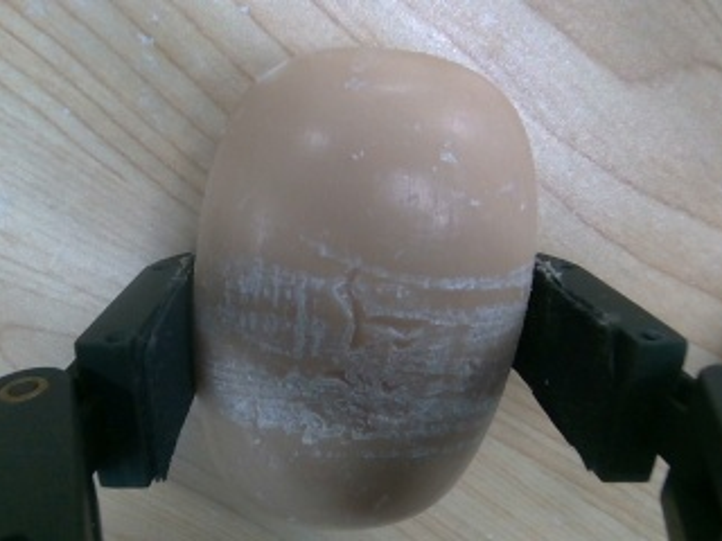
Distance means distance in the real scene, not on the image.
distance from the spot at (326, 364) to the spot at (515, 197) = 3.7 cm
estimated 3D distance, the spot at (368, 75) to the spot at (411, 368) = 4.2 cm
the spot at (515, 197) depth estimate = 7.4 cm
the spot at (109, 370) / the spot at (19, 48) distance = 6.2 cm
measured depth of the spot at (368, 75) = 6.7 cm
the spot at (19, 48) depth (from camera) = 8.1 cm
